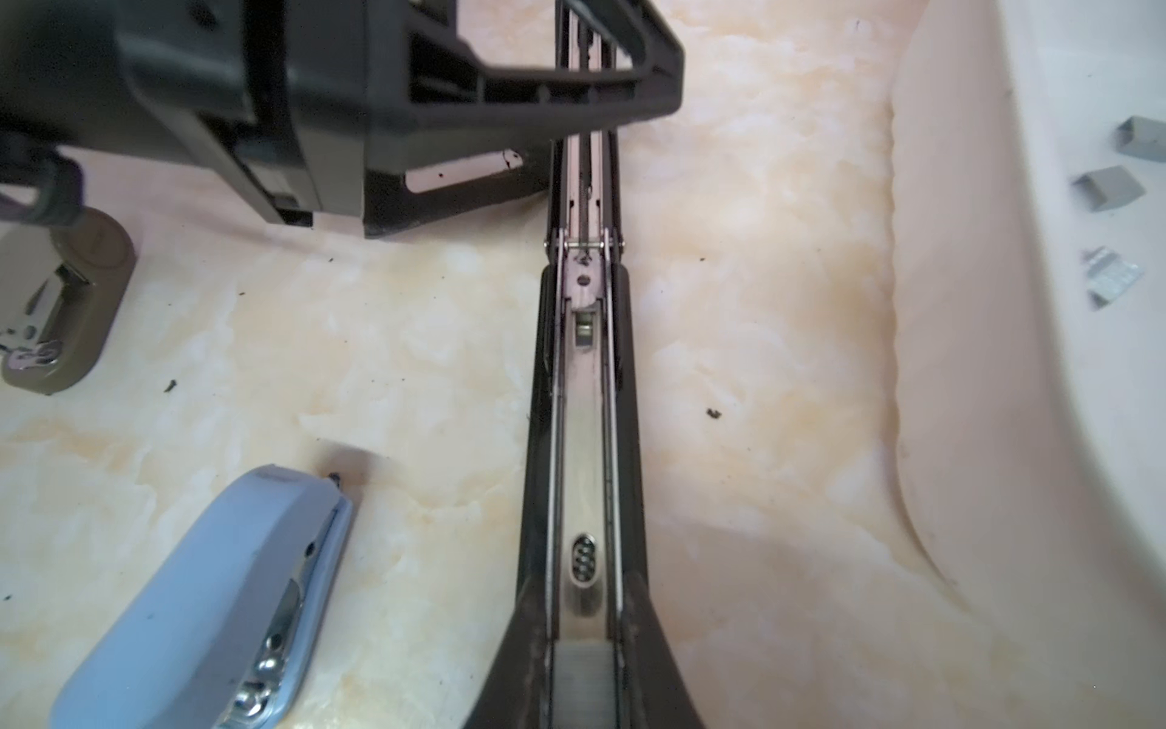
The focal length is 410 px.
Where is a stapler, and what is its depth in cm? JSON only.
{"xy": [200, 659], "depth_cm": 8.4}
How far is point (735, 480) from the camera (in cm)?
12.3
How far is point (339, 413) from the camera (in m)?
0.140
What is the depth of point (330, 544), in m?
0.118
